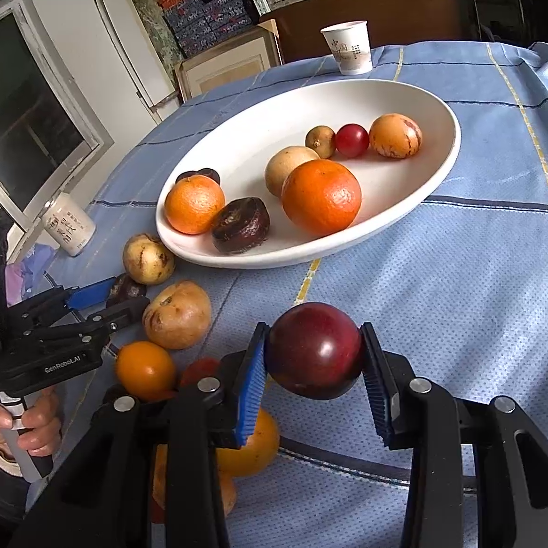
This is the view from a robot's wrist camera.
- Suppose the photo fades out column by column, beginning on the left. Is the blue striped cloth at column 537, row 279 gone before the middle of the picture?
- No
- Facing the lens head-on, would the blue striped cloth at column 537, row 279 be off to your left or right?
- Left
